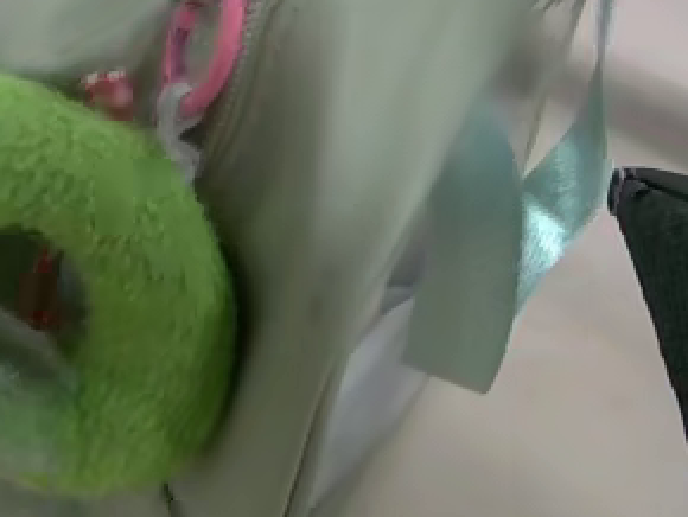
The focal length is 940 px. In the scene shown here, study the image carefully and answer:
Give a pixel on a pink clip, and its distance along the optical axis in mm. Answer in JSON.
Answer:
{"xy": [205, 43], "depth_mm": 136}

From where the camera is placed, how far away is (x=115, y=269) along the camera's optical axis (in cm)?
12.0

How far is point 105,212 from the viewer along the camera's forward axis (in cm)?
12.0

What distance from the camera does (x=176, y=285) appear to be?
0.410ft

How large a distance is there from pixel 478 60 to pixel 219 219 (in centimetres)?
4.4

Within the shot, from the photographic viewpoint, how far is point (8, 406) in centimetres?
12.2

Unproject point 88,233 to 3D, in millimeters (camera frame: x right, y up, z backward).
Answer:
(-33, 3, -119)

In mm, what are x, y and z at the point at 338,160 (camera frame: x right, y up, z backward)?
(-1, 13, -124)

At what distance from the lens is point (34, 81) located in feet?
0.449

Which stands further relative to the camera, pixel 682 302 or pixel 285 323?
pixel 285 323

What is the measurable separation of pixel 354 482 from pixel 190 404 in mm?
149

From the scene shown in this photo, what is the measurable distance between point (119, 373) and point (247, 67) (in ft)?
0.156

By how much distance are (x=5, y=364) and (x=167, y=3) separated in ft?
0.196

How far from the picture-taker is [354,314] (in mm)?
132

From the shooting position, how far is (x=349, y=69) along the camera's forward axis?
5.06 inches

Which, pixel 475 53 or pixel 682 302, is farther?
pixel 475 53

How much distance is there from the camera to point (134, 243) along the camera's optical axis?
121 mm

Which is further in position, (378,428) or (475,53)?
(378,428)
